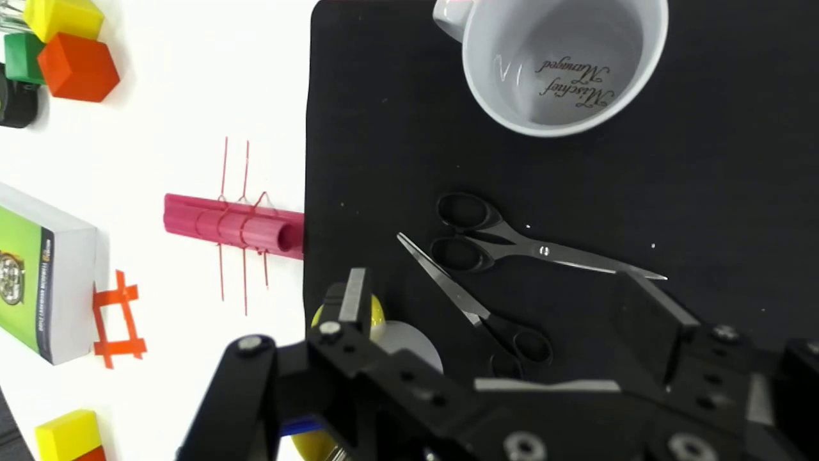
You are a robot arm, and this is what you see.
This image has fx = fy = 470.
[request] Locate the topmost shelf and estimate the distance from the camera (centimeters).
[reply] no topmost shelf visible
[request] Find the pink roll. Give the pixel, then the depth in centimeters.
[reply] (230, 224), 43.0 centimetres
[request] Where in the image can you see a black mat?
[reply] (370, 161)
